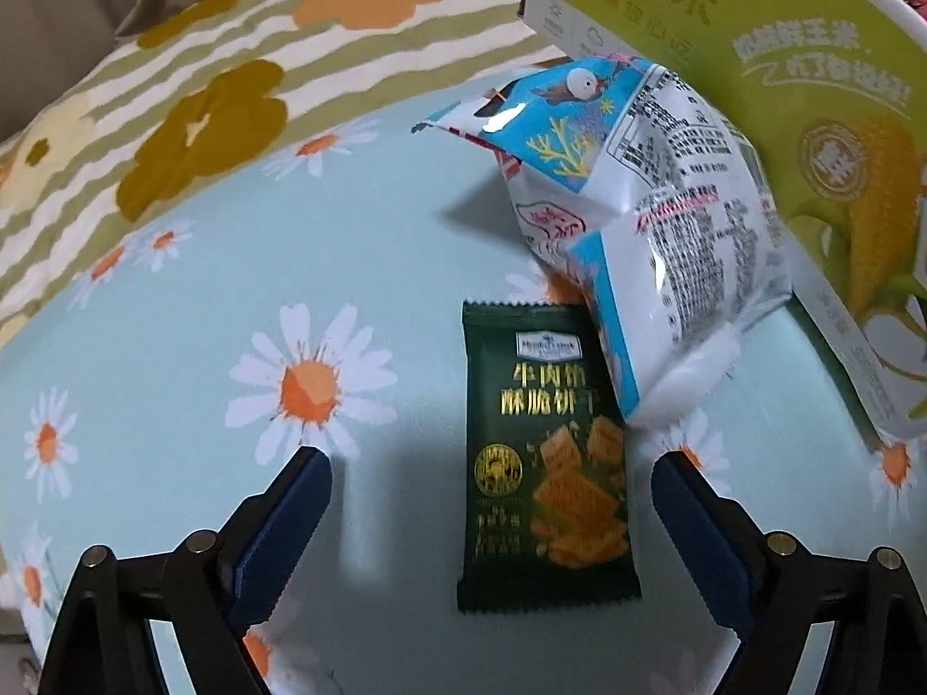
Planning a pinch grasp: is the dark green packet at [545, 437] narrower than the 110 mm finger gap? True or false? true
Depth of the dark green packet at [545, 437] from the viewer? 125 mm
